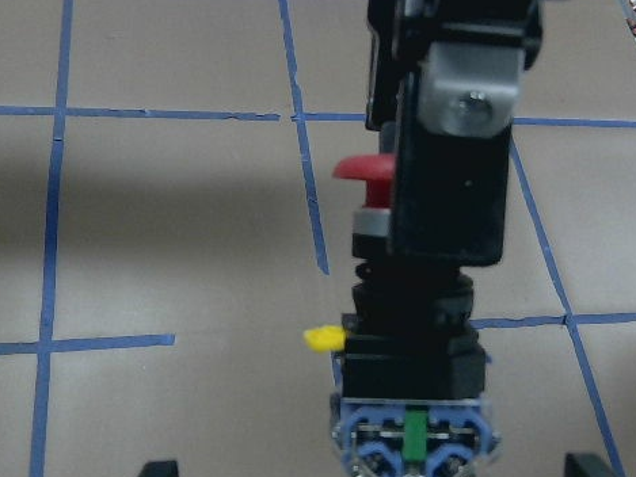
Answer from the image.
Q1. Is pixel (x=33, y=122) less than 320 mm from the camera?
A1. No.

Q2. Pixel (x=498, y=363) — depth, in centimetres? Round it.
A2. The z-distance from the camera to pixel (x=498, y=363) is 57 cm.

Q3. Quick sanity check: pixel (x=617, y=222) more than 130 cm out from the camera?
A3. No.

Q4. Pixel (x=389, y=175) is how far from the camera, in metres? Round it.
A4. The estimated depth of pixel (x=389, y=175) from the camera is 0.19 m.

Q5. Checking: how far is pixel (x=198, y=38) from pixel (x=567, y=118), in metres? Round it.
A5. A straight line from pixel (x=198, y=38) to pixel (x=567, y=118) would be 0.43 m long.

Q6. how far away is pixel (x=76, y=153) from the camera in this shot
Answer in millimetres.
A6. The range from the camera to pixel (x=76, y=153) is 599 mm.

